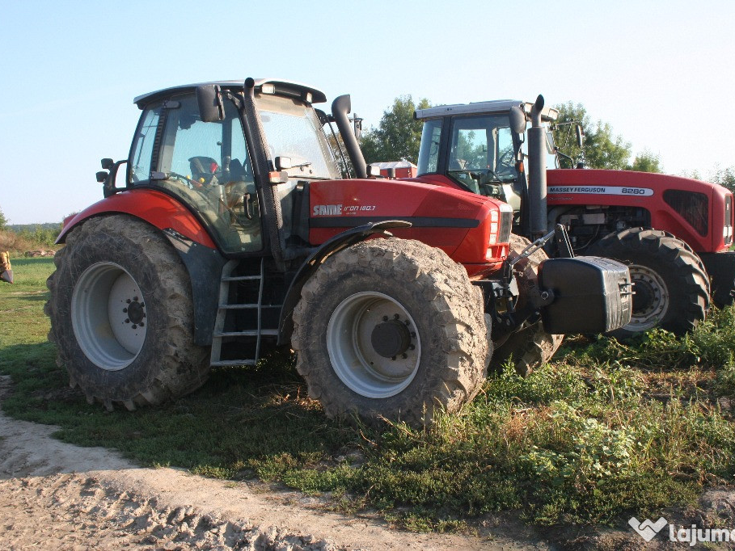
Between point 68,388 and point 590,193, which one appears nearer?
point 68,388

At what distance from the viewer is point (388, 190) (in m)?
5.75

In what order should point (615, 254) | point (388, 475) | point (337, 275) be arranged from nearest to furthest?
point (388, 475) → point (337, 275) → point (615, 254)

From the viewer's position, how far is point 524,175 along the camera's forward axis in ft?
29.9

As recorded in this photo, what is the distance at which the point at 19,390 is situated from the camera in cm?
692

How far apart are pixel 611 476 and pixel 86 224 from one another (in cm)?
481

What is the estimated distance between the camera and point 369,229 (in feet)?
17.0

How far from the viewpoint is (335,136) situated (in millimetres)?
6897

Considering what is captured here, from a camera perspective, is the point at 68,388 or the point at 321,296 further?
the point at 68,388

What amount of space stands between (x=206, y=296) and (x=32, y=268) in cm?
2418

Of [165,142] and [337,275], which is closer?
[337,275]

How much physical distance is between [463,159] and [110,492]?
6.42 m

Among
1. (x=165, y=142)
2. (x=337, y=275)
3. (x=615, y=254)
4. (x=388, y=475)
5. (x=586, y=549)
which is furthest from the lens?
(x=615, y=254)

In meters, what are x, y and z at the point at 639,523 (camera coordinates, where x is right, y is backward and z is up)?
(1.33, -3.55, -1.21)

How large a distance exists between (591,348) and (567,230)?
235 centimetres

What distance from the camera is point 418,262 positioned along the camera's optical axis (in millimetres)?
4835

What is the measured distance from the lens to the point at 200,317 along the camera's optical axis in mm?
5832

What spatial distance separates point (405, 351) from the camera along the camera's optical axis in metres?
5.14

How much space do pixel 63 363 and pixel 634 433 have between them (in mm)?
4798

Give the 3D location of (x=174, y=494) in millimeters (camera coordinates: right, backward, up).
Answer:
(-1122, -4274, -1275)

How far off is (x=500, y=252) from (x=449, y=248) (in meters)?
0.49

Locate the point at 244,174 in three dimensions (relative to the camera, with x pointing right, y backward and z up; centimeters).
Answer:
(-102, -608, 84)

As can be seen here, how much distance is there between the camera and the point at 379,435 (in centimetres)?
481
